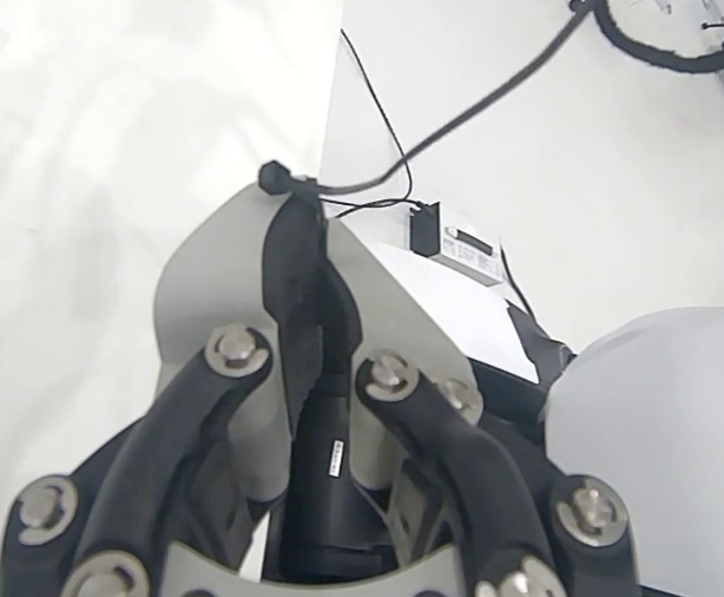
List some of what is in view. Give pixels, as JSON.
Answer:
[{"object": "zip tie", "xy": [572, 20]}]

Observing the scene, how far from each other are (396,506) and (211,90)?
24.0 centimetres

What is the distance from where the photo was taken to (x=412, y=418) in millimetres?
85

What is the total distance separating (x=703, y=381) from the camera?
366mm

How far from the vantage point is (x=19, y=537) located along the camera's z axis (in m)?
0.070

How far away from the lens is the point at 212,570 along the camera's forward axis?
0.217 ft

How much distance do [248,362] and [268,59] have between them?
263 mm

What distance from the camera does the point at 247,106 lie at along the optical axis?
0.940 ft

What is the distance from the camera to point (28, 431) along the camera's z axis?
18.9 centimetres

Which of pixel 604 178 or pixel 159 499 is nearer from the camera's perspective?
pixel 159 499

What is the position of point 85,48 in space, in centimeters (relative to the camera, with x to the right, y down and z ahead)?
(-12.3, -11.0, 22.8)

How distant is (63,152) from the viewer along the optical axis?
214 mm

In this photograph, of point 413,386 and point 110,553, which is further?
point 413,386

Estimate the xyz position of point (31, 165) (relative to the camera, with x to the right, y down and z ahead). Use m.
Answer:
(-0.129, -0.051, 0.204)

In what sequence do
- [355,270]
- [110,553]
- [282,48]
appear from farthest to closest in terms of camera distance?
[282,48] → [355,270] → [110,553]

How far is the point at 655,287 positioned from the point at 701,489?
2.214 m

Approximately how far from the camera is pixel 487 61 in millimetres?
1873

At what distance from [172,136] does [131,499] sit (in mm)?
215
